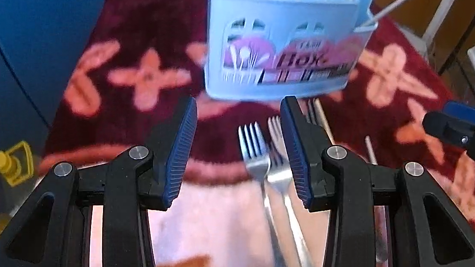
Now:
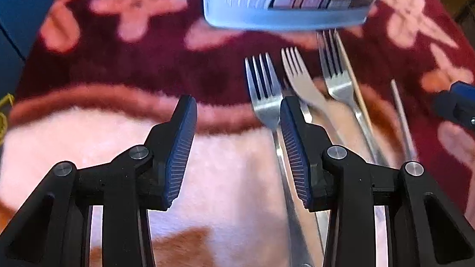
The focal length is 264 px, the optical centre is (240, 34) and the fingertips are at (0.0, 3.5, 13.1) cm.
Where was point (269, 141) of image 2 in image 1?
[258, 191]
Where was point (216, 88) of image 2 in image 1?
[216, 149]
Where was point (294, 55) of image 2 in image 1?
[279, 122]
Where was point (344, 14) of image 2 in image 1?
[325, 83]
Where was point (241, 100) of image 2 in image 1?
[236, 159]
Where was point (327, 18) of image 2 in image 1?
[309, 87]
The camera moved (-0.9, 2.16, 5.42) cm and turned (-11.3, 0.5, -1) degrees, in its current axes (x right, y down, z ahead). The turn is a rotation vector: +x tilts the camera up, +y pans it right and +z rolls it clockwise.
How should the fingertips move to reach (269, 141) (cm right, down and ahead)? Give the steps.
Match in image 1: (258, 191)
Lens distortion: large, but it has little effect on this depth
Corrected for the turn = (258, 191) rotated by (11.3, -0.5, 1) degrees = (252, 127)
Disparity in x = 252 - 269 = -17 px
Pixels from centre = 252 - 240 = 12 px
Depth = (focal length * move right - pixels from centre * move ahead) / disparity = (264 * (-0.9) - 12 * 5.42) / (-17) = (-237.6 - 65.04) / (-17) = -302.64 / (-17) = 17.8 cm
Right of the camera ~ 2.1 cm
Down from the camera ~ 7.7 cm
From the fingertips = (right, down, depth) - fingertips = (2.1, 7.7, 17.8) - (0.0, 3.5, 13.1) = (2.1, 4.2, 4.7) cm
Would the fingertips close on that exact spot? no
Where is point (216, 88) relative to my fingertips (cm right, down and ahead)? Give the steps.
Match in image 1: (216, 149)
Lens distortion: small
Corrected for the turn = (216, 149) rotated by (11.3, -0.5, 1) degrees = (214, 91)
Disparity in y = 91 - 88 = 3 px, too small to triangulate
Depth by eye ~ 20.5 cm
Right of the camera = (x - centre x) * depth / focal length = (216 - 240) * 20.5 / 264 = -1.9 cm
Down from the camera = (y - centre y) * depth / focal length = (88 - 34) * 20.5 / 264 = 4.2 cm
From the fingertips = (right, down, depth) - fingertips = (-1.9, 4.2, 20.5) - (0.0, 3.5, 13.1) = (-1.9, 0.7, 7.4) cm
Would the fingertips close on that exact spot? no
